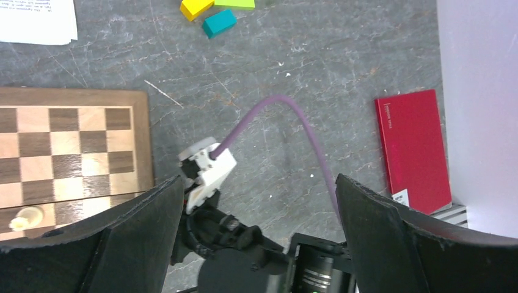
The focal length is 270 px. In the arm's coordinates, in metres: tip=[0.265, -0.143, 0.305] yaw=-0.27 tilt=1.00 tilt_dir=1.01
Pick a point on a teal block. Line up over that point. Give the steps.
Teal block: at (222, 21)
Going straight down, the gripper lands at: (208, 172)
Error right in the picture ≈ 0.051 m
Error up in the picture ≈ 0.241 m
Picture right, in the arm's axes = (cos(yaw), sin(yaw)) = (cos(-0.27), sin(-0.27)) = (0.964, -0.267)
Picture up, in the arm's axes = (-sin(yaw), cos(yaw)) = (0.267, 0.964)
Move = error right * picture right + error up * picture up = 0.051 * (0.964, -0.267) + 0.241 * (0.267, 0.964) = (0.114, 0.219) m
Target = tip + move = (0.265, -0.143) + (0.114, 0.219) = (0.379, 0.076) m
Distance to move = sqrt(0.114^2 + 0.219^2) = 0.247 m
Lined up to begin with (within 0.02 m)? 0.247 >= 0.02, so no
